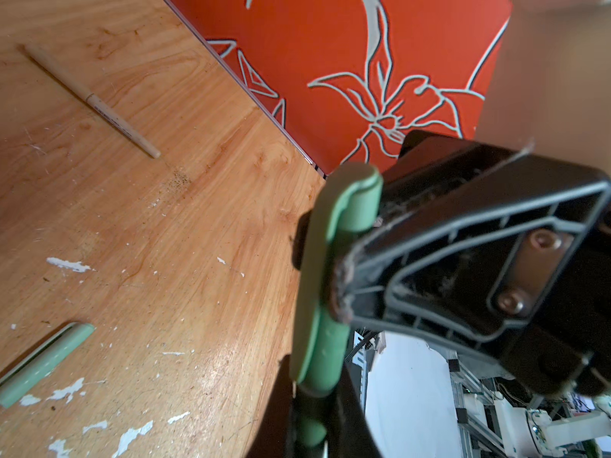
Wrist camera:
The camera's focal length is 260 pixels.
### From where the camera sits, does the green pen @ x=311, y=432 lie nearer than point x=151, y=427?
yep

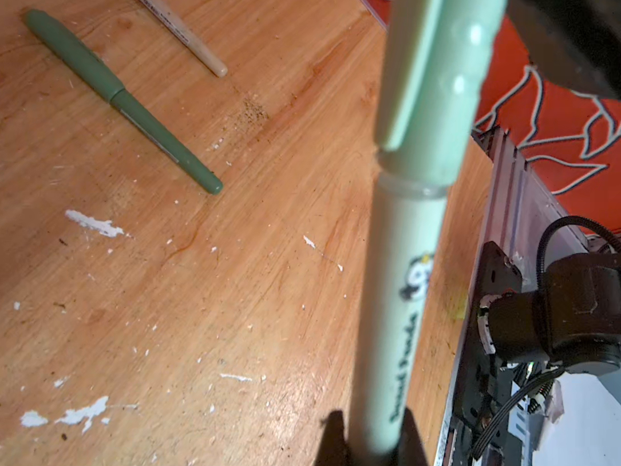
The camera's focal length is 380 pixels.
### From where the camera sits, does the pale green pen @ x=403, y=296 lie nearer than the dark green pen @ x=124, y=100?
yep

